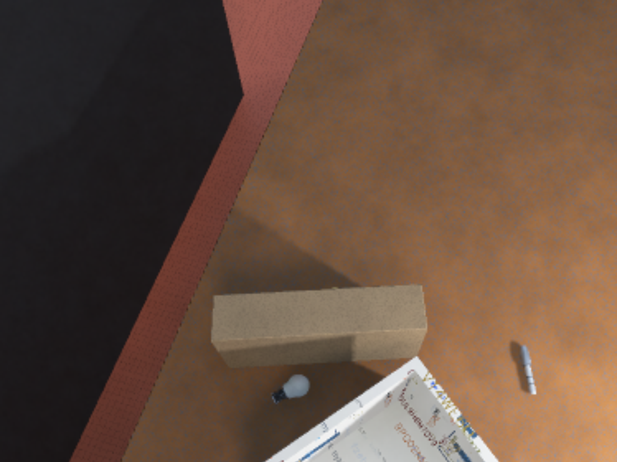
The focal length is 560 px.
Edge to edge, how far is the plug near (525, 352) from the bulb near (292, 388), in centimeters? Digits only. 22.3
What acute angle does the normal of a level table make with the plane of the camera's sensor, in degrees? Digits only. 60
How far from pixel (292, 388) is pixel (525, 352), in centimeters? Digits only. 24.5
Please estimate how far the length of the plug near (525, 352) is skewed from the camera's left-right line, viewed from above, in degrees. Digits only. 88
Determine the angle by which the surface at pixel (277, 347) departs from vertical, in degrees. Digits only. 0
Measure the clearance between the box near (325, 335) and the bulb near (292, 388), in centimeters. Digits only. 1.4
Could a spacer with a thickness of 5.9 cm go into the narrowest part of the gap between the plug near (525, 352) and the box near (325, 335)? yep
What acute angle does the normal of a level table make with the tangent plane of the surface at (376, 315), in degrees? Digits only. 90
